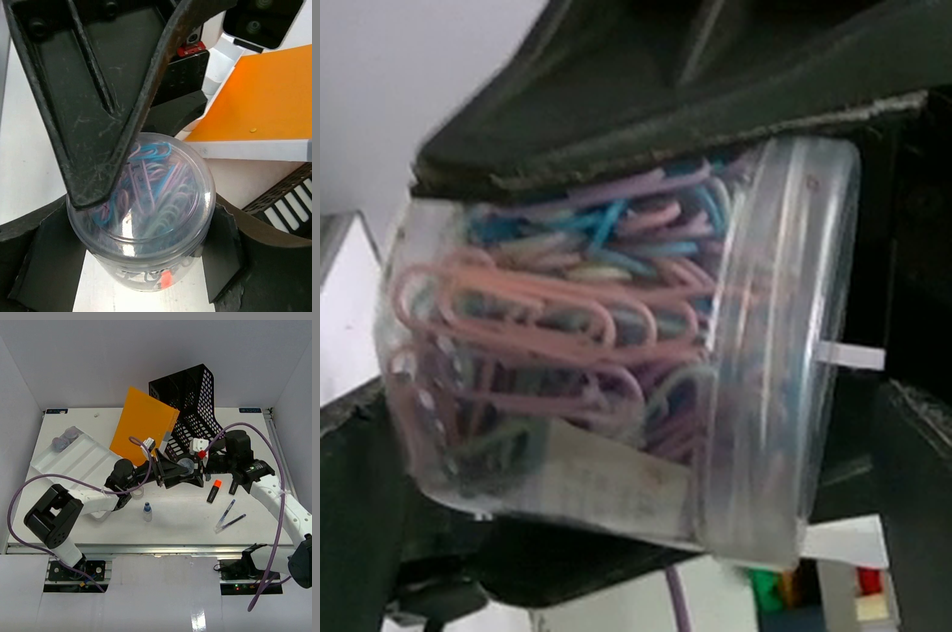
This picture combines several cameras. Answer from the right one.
Query: Can I get the width of the jar seen at (623, 355)?
Result: I'd say 5.3cm.
